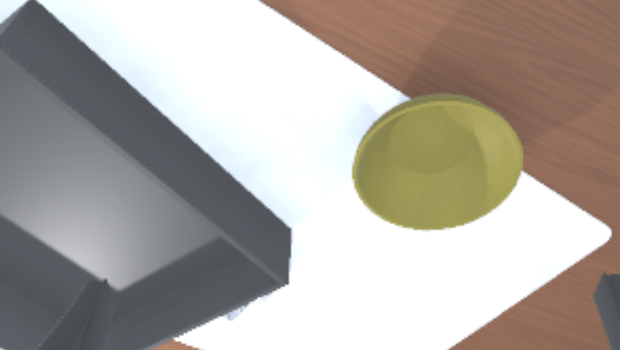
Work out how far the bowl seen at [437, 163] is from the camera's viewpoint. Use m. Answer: It's roughly 0.460 m from the lens.
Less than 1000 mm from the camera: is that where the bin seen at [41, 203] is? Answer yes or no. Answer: Yes
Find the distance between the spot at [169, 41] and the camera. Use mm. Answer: Close to 406 mm.
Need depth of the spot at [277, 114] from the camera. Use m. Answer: Close to 0.441 m.
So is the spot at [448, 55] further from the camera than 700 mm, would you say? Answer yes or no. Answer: No
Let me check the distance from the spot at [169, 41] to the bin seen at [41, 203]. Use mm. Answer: Roughly 188 mm.
